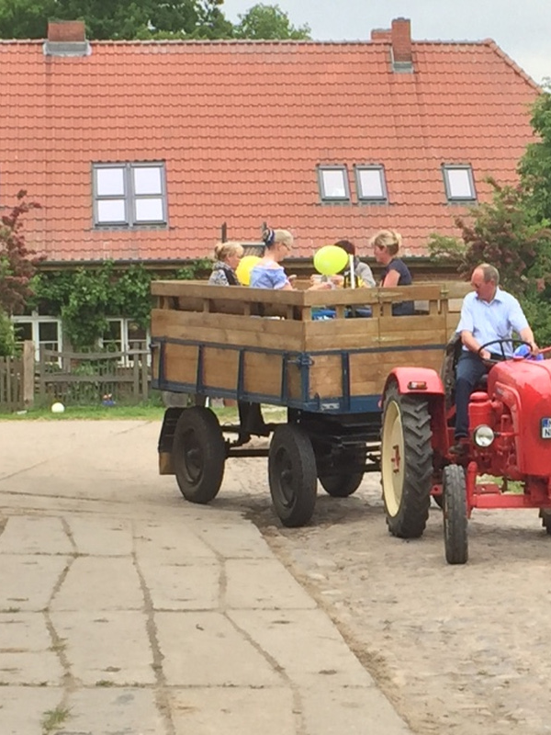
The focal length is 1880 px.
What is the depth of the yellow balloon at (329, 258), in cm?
1589.1
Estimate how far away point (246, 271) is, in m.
16.781
